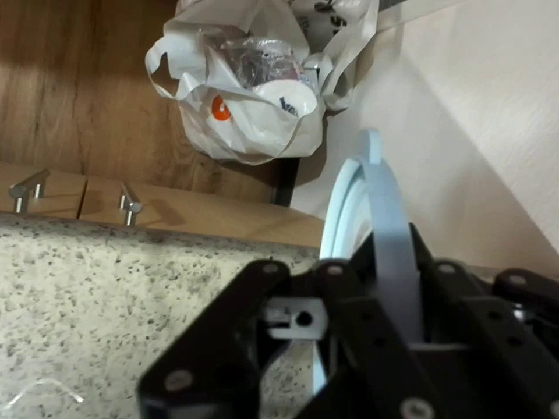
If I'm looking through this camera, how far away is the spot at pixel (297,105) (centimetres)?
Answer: 72.0
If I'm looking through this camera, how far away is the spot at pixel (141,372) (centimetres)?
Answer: 25.5
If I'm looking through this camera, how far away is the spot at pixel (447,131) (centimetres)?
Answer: 61.9
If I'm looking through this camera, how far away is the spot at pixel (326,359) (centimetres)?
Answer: 11.9
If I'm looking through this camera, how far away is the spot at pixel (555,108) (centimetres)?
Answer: 47.0
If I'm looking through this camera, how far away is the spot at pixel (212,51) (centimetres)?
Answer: 74.8
